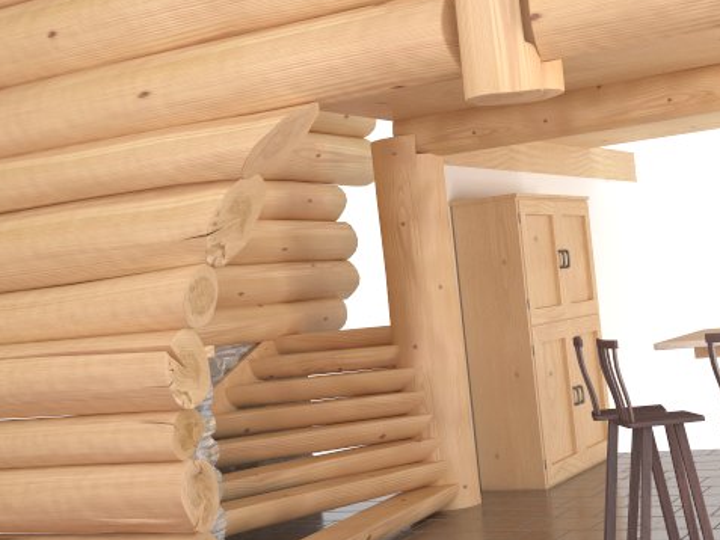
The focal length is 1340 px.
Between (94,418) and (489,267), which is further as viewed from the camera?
(489,267)

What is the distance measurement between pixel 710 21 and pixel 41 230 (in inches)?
158

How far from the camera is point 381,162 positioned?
34.3 feet

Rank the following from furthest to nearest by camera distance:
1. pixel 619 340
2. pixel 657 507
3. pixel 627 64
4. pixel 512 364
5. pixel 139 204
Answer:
pixel 619 340 > pixel 512 364 > pixel 657 507 > pixel 627 64 > pixel 139 204

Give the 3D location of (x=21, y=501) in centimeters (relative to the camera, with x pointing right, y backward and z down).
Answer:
(-203, -793, 139)

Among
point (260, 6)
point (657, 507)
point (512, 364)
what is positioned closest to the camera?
point (260, 6)

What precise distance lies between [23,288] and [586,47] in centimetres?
380

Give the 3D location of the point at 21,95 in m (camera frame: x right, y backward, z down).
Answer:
(-2.01, -7.90, -1.03)

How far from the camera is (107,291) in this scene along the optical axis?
7.76m

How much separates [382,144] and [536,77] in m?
4.02

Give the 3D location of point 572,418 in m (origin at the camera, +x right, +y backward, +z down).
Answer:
(1.83, -11.54, 1.28)

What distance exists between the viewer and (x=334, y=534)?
337 inches

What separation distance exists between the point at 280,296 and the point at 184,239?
3.52 m

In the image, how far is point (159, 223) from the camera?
754 centimetres

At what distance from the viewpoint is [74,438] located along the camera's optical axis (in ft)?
25.5

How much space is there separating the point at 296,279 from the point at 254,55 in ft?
13.8

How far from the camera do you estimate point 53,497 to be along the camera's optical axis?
782 centimetres

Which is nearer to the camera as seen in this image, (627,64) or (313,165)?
(627,64)

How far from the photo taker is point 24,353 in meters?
7.92

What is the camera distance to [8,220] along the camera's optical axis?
26.6 feet

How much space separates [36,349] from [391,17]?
2956 millimetres

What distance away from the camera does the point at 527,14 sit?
6.54 m

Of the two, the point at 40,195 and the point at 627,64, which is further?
the point at 627,64
